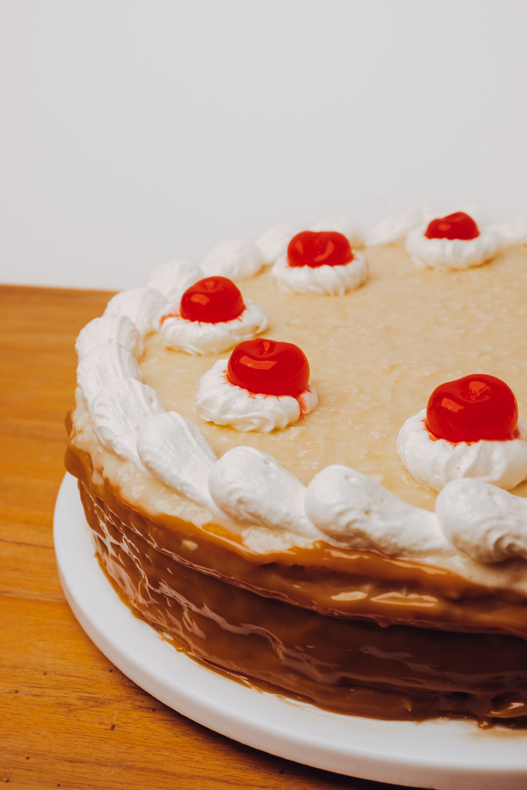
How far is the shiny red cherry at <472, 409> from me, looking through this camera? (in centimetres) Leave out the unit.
27.1
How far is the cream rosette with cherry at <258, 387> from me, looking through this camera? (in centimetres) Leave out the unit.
29.8
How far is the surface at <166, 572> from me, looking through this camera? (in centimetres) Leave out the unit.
28.5
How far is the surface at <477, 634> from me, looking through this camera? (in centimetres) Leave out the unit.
25.6
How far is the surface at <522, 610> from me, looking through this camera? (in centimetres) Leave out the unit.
25.2
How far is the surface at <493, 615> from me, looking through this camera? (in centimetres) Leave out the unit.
25.2
